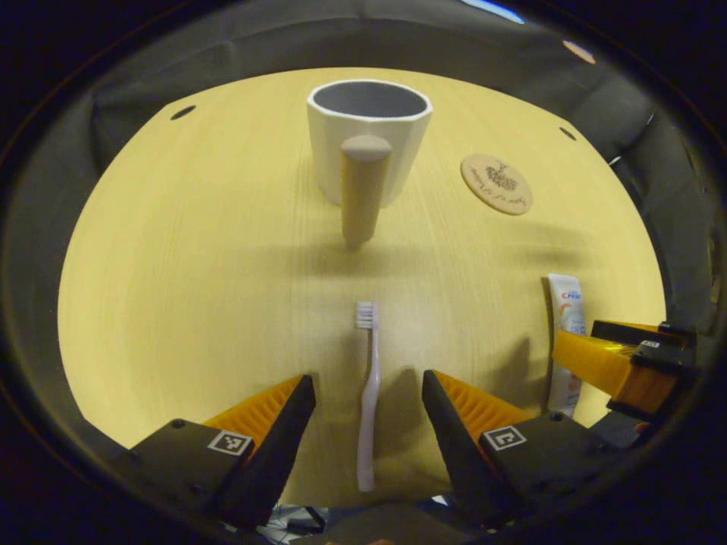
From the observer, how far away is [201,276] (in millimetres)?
165

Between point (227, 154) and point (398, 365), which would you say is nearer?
point (398, 365)

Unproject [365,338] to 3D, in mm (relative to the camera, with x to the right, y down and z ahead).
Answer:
(1, 51, 160)

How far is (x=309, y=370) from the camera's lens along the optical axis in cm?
14.8

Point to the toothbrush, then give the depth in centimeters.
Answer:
(368,393), 13.9 centimeters

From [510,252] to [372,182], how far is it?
0.16 m

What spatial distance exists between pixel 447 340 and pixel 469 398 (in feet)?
0.21

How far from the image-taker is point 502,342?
166mm

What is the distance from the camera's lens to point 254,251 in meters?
0.18

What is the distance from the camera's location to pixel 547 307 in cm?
18.1

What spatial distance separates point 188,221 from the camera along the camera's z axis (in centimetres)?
18.2

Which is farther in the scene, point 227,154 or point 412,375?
point 227,154

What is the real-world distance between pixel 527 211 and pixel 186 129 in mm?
491

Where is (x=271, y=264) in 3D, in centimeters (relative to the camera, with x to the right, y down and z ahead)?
(-6.9, -0.7, 17.3)

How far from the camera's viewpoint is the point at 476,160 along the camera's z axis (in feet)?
0.78

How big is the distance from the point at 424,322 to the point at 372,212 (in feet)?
0.31

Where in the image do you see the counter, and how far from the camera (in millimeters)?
(191,287), 161 millimeters

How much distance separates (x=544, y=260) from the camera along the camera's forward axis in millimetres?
199

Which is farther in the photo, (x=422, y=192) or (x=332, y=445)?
(x=422, y=192)
